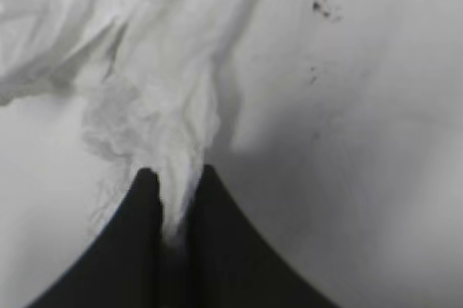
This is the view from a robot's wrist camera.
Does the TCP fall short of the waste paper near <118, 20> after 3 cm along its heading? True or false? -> False.
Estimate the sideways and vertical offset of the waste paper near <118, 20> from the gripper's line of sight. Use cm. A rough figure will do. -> 1 cm left / 4 cm up.
